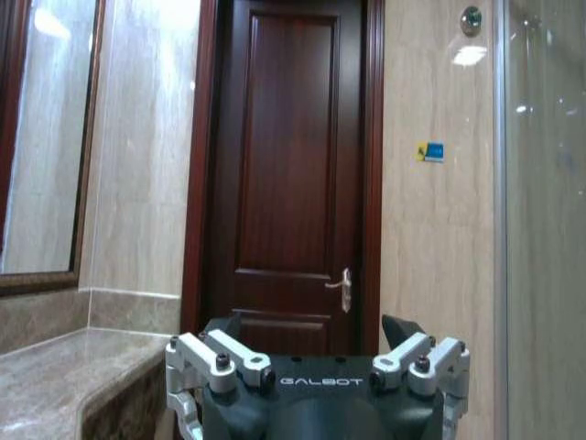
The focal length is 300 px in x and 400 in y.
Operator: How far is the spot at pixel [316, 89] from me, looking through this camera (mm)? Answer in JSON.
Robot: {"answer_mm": 1398}
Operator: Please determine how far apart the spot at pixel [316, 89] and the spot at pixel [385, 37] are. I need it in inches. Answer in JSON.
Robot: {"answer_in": 13.7}
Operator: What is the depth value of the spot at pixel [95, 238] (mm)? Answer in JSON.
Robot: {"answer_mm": 1209}
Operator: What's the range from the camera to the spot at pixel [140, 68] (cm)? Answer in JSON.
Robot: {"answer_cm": 129.3}
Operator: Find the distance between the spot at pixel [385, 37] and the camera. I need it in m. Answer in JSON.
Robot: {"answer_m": 1.342}
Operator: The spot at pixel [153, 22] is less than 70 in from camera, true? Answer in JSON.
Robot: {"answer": true}
